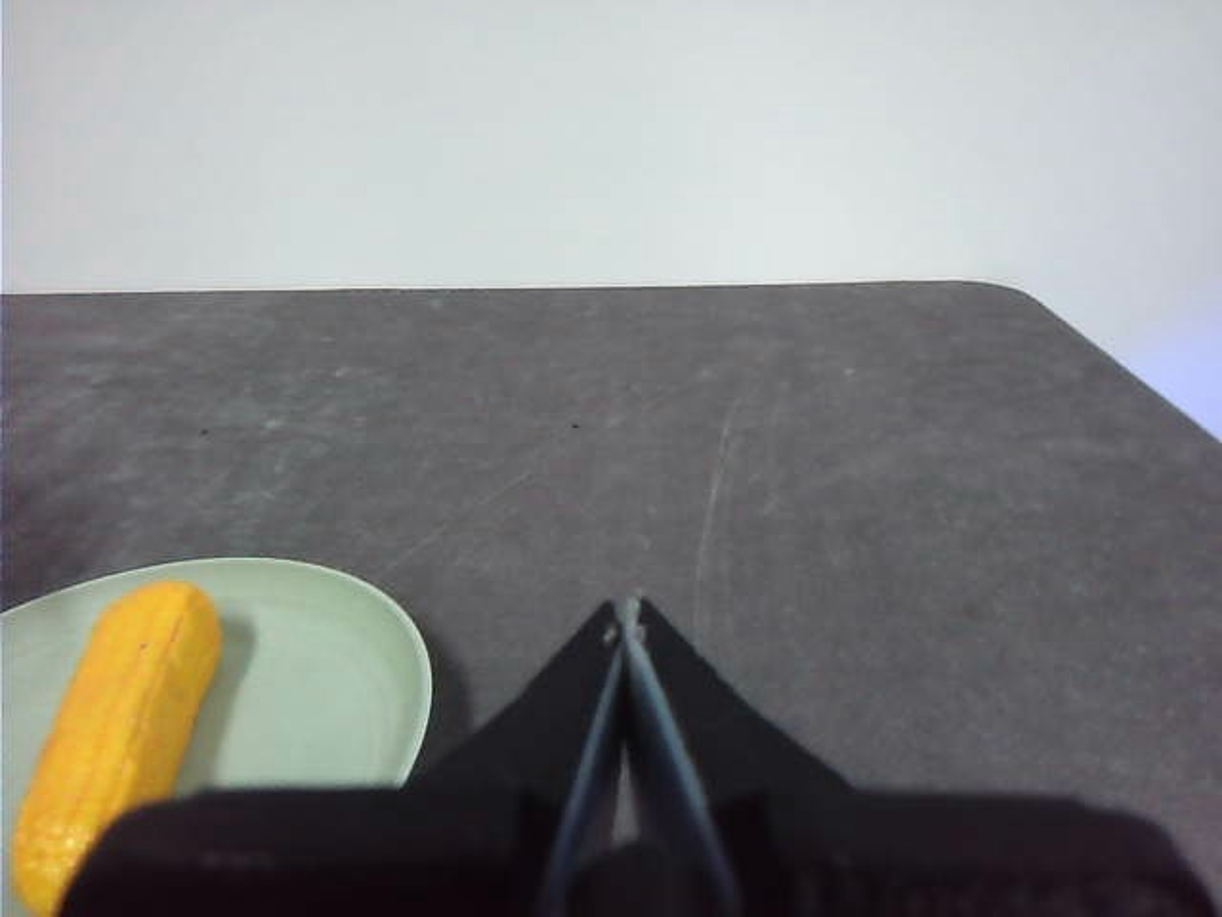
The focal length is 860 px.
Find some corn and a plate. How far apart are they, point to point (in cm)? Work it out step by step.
Corn: pixel (121, 734), depth ≈ 26.1 cm
Plate: pixel (354, 669), depth ≈ 33.0 cm
Offset across the image ≈ 4.8 cm
Depth offset = 33.0 − 26.1 = 6.9 cm
Straight-line distance = √(offset across the image² + depth offset²) = √(4.8² + 6.9²) = 8.4 cm
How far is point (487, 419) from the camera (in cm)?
54.1
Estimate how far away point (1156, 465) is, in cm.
47.6
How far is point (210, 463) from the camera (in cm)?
49.3
